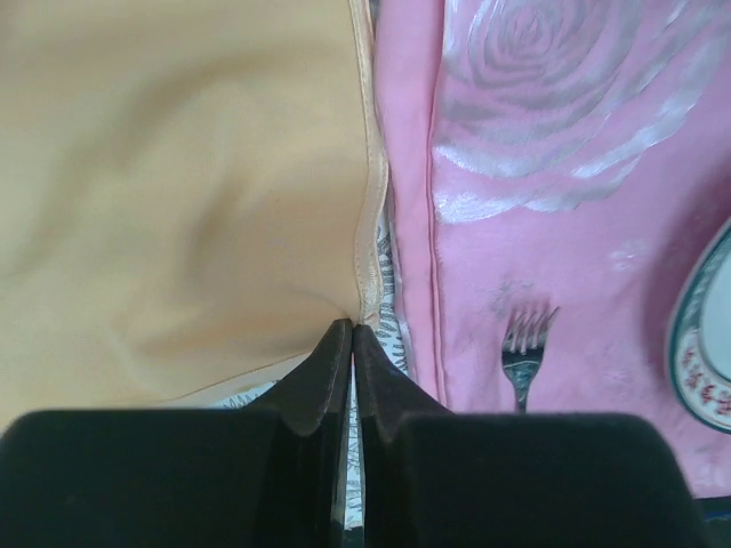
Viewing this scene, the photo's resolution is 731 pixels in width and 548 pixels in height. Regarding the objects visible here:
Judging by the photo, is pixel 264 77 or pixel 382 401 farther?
pixel 264 77

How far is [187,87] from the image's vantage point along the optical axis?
15.3 cm

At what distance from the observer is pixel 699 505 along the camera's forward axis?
0.32 meters

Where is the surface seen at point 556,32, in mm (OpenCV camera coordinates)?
(63, -77, 139)

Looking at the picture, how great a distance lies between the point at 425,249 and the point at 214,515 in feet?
0.54

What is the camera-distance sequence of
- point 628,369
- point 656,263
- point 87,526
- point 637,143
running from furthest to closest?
point 628,369 > point 656,263 > point 637,143 > point 87,526

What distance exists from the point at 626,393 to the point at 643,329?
4.5cm

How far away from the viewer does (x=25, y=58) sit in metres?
0.14

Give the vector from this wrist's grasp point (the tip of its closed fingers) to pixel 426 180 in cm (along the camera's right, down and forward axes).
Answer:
(2.8, -5.5, 2.1)

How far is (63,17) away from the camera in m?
0.14

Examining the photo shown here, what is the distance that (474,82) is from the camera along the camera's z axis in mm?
146

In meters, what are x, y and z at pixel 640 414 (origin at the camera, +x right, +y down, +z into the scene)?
(0.166, 0.080, 0.258)

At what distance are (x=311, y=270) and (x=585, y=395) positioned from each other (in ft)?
0.57

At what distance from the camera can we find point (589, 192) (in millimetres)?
183

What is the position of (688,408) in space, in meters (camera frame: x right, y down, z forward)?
(0.172, 0.068, 0.230)

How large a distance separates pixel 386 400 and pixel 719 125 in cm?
18.2

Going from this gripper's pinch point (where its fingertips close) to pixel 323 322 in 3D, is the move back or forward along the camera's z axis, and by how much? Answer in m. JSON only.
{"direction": "forward", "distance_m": 0.042}

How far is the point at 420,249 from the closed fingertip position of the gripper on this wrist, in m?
0.06

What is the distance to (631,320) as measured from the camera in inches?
8.74

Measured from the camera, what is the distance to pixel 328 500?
0.06m

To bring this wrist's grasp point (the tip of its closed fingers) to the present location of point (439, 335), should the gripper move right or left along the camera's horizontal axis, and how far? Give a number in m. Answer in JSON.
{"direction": "right", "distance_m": 0.039}

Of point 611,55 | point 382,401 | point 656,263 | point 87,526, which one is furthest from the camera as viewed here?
point 656,263

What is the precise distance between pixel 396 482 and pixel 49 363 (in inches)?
8.37

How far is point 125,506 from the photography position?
0.03 m

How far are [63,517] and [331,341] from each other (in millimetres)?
93

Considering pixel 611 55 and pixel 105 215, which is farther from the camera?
pixel 105 215

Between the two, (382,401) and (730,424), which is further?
(730,424)
